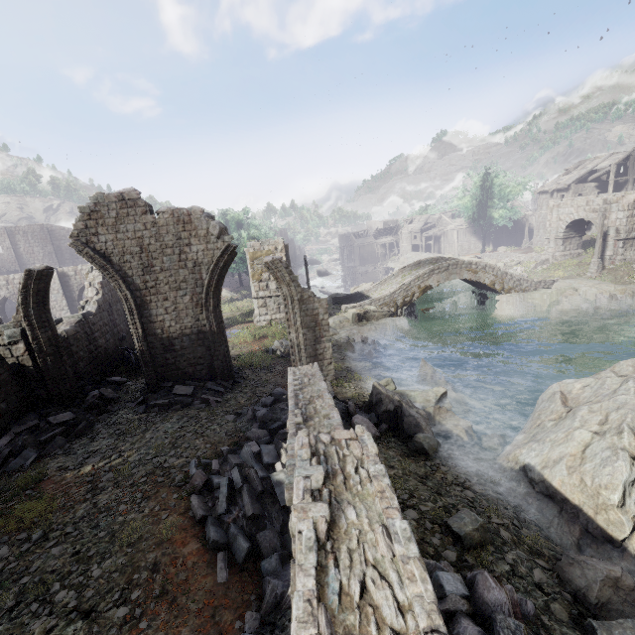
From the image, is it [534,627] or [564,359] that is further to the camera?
[564,359]

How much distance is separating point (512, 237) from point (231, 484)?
65559 mm

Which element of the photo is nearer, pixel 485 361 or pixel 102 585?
pixel 102 585

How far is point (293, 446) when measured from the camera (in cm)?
479

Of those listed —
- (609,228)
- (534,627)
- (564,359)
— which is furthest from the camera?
(609,228)

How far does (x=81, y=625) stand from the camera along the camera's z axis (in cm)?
459

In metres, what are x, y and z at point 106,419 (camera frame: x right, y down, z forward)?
(-7.52, 3.63, 11.33)

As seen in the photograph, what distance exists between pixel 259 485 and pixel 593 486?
6881 millimetres

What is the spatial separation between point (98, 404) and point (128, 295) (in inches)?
177

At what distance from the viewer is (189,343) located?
1246 cm

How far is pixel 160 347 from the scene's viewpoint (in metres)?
12.3

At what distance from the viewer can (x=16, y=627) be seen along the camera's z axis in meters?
4.67

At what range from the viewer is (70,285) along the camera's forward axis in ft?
101

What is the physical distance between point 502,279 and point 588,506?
81.5 feet

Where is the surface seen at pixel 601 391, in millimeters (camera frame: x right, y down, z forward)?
(8415, 2188, 9398)

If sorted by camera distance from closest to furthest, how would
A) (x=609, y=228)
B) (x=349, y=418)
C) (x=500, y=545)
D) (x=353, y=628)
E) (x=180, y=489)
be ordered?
(x=353, y=628)
(x=500, y=545)
(x=180, y=489)
(x=349, y=418)
(x=609, y=228)

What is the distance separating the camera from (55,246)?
46500mm

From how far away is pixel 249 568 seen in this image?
5379 millimetres

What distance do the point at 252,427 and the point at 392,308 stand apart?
19.4 metres

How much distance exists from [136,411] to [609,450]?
1379cm

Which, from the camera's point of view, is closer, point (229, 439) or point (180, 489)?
point (180, 489)

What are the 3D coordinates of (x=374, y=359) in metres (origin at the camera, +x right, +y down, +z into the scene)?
(3.32, 2.46, 18.50)

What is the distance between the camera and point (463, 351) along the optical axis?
825 inches
